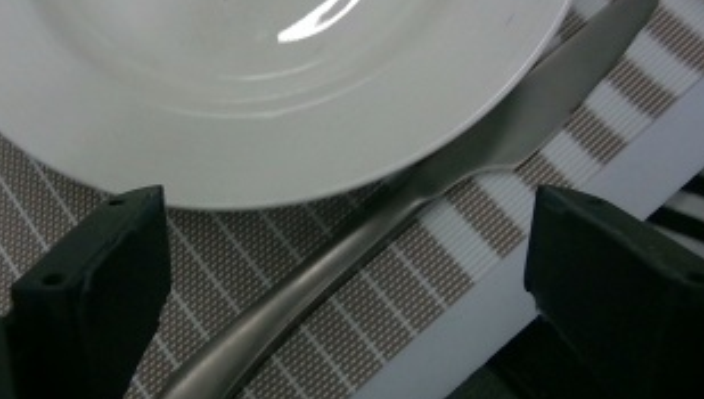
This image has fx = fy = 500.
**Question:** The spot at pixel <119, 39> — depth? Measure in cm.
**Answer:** Its depth is about 16.4 cm.

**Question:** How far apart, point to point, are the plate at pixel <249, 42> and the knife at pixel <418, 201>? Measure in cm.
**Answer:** It's about 8.2 cm.

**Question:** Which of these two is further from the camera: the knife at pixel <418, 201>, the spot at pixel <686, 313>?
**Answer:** I think the knife at pixel <418, 201>.

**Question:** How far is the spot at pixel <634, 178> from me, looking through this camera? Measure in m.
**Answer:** It's about 0.174 m away.

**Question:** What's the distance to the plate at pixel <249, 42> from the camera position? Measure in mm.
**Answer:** The camera is 173 mm from the plate at pixel <249, 42>.

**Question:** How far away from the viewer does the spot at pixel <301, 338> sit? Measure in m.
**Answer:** The camera is 0.162 m from the spot at pixel <301, 338>.

